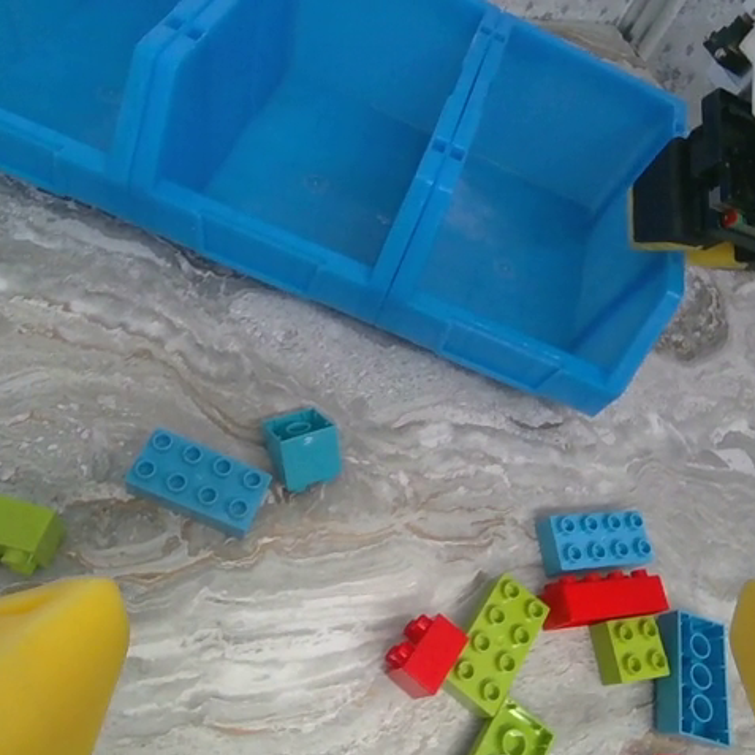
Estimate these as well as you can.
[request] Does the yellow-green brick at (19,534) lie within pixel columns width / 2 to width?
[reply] no
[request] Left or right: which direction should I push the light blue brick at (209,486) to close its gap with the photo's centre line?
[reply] right
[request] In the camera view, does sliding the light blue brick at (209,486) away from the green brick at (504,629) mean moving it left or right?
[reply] left
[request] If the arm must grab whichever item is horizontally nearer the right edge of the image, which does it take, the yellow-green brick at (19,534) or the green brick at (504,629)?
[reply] the green brick
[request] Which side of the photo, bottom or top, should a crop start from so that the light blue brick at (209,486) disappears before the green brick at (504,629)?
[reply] top
